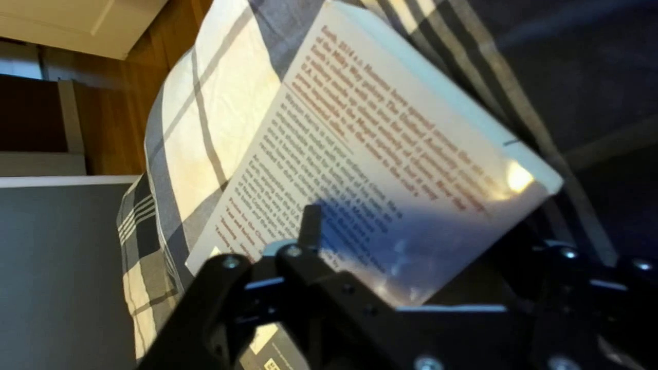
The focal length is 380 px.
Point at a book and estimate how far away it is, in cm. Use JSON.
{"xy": [378, 145], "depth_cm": 13.4}
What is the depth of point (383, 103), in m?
0.13
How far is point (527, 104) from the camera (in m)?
0.12
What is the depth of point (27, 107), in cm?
314.9
